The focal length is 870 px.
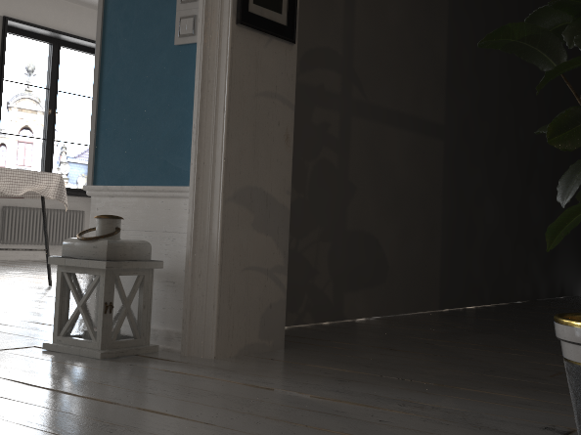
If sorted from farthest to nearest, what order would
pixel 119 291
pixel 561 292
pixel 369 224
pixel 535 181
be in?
pixel 561 292, pixel 535 181, pixel 369 224, pixel 119 291

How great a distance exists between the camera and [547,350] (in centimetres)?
374

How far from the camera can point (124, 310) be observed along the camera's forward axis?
299 centimetres

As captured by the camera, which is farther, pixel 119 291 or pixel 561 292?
pixel 561 292

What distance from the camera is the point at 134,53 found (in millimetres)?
3324

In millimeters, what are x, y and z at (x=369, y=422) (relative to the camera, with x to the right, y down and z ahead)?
(188, 491, 2122)

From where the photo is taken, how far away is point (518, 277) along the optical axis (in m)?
6.71

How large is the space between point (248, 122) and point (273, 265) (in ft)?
1.81

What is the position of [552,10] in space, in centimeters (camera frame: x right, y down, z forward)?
(67, -53, 220)

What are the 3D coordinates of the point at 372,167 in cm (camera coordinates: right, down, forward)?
(45, -28, 478)

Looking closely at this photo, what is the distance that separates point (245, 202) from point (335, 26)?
167cm

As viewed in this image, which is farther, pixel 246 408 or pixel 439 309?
pixel 439 309

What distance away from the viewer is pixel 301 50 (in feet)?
13.7

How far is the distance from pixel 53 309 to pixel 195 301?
1.61 meters

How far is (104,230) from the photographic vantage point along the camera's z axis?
3.02m

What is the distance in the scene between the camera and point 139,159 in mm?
3282

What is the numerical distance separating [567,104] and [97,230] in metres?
5.68

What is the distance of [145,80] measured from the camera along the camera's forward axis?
328cm

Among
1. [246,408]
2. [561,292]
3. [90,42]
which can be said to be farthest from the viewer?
[90,42]

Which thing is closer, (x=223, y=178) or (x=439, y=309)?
(x=223, y=178)

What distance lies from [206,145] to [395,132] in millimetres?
2166

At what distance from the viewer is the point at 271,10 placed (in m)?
3.20

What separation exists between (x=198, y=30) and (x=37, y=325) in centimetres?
151
